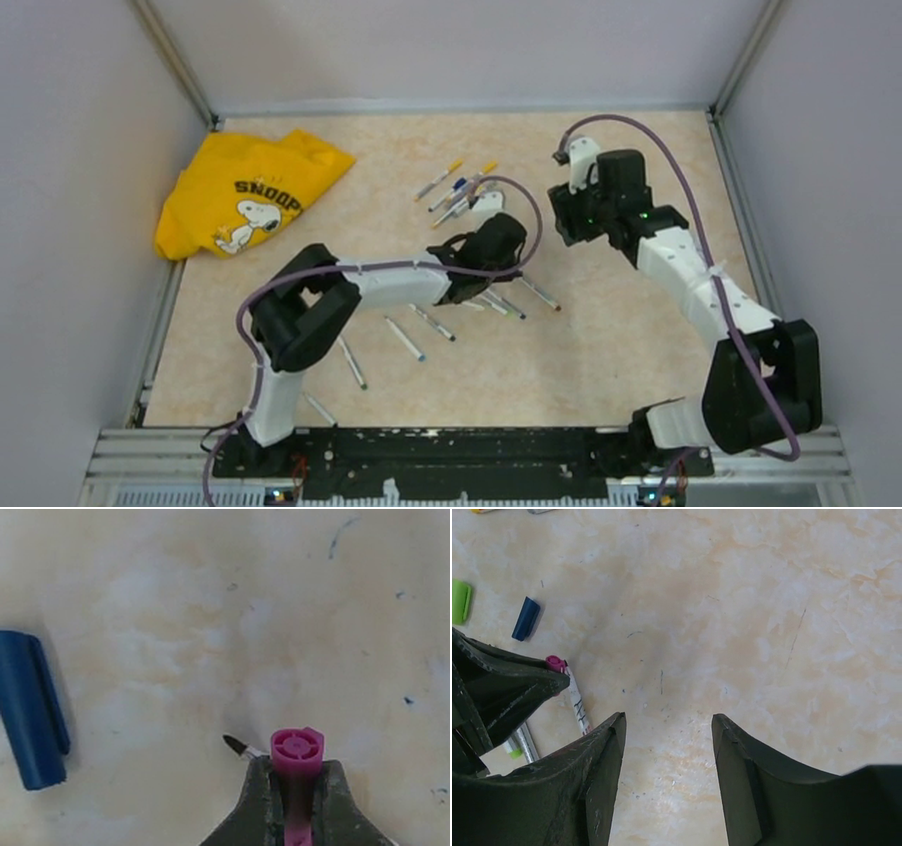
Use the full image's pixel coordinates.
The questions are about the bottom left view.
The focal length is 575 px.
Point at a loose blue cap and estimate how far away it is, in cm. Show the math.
Position in the image: (22, 708)
Edge pixels: (4, 629), (57, 783)
Span in the image = sqrt((57 - 4)^2 + (783 - 629)^2) = 163 px
Real span: about 4.1 cm
Depth = focal length * real span / span in the image = 575 * 4.1 / 163 = 14.5 cm
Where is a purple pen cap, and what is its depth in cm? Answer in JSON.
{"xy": [296, 749], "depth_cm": 13.0}
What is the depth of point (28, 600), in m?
0.151
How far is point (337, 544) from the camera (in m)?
0.182
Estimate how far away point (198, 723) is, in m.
0.168
